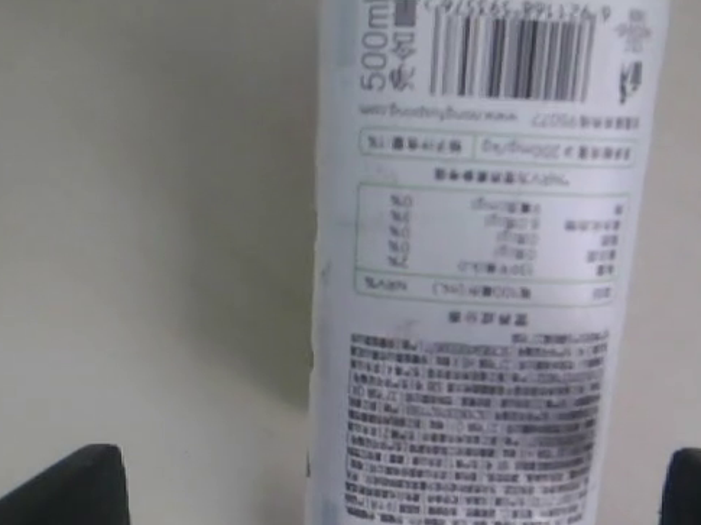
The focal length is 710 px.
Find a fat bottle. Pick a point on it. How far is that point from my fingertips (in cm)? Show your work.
Where the fingertips would meet: at (403, 500), depth ≈ 12.0 cm
Fat bottle: at (469, 271), depth ≈ 11.9 cm
Ahead = object depth - fingertip depth = 11.9 - 12.0 = -0.1 cm
Right of the fingertips ≈ 1.1 cm
Down from the fingertips ≈ -3.9 cm
Straight-line distance = sqrt(ahead^2 + right^2 + down^2) = sqrt((-0.1)^2 + 1.1^2 + (-3.9)^2) = 4.1 cm
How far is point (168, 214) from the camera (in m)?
0.180
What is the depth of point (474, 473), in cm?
12.9
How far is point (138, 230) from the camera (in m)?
0.181
